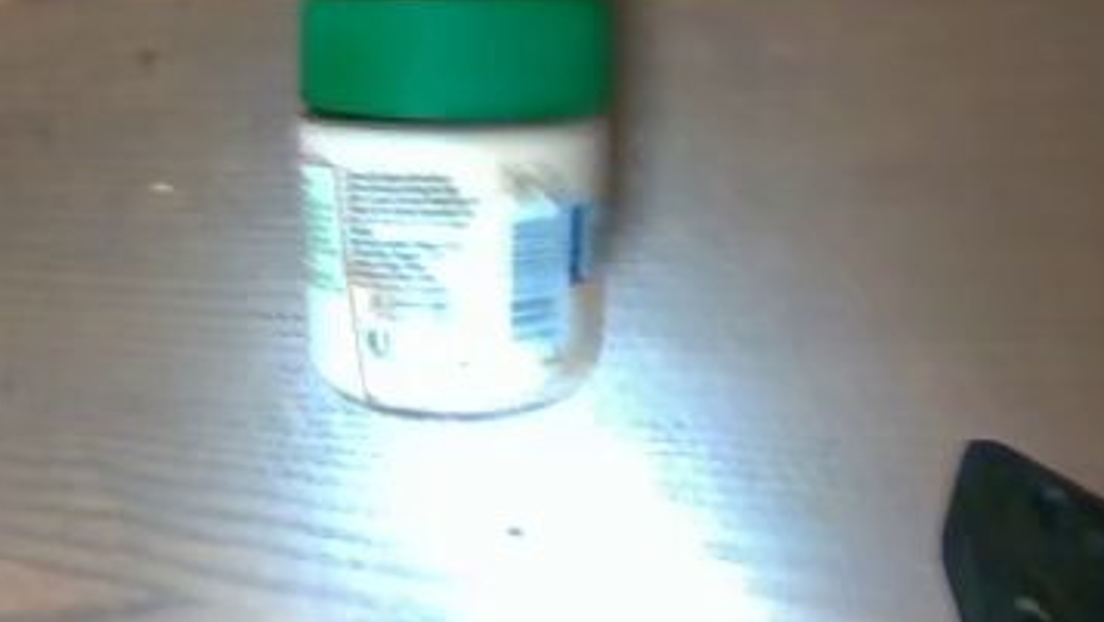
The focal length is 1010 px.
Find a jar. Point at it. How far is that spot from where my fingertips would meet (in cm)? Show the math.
Where the fingertips would meet: at (434, 540), depth ≈ 9.5 cm
Jar: at (456, 78), depth ≈ 18.5 cm
Ahead = object depth − fingertip depth = 18.5 − 9.5 = 9.0 cm
Right of the fingertips ≈ 0.4 cm
Down from the fingertips ≈ -5.2 cm
Straight-line distance = √(ahead² + right² + down²) = √(9.0² + 0.4² + (-5.2)²) = 10.4 cm
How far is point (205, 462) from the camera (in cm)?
29.2
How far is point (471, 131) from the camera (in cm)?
18.6
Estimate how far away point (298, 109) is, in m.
0.263
